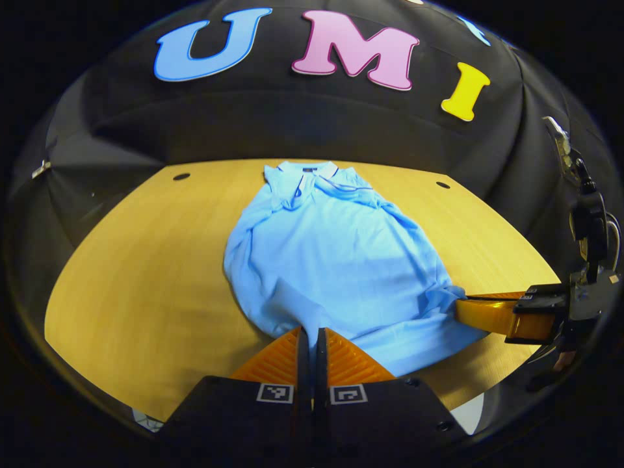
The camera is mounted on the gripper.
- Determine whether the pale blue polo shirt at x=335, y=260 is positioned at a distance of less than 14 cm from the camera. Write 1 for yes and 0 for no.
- 0
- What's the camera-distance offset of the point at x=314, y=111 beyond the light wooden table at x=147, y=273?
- 26.1 cm
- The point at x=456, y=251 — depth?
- 31.2 cm
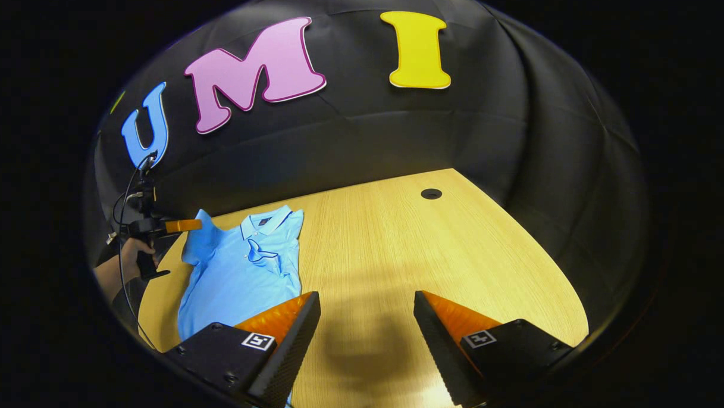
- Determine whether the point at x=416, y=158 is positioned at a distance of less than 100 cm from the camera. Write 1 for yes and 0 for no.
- 1
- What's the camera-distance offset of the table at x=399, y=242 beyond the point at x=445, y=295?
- 11.6 cm
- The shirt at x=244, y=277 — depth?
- 30.9 cm
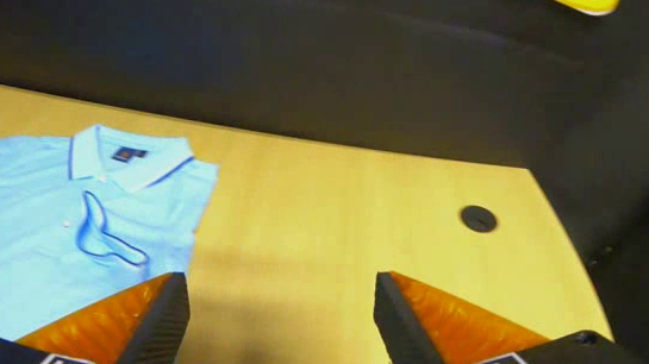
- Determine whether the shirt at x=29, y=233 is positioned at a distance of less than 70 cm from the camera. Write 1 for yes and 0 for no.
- 1
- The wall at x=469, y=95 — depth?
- 45.2 cm
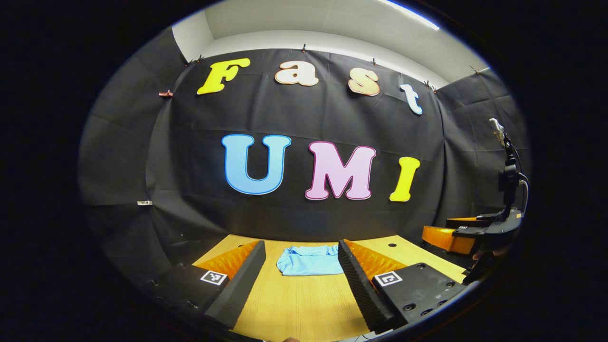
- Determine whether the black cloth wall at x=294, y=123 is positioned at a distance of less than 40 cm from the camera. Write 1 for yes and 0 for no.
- 0
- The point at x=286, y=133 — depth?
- 69.2 cm
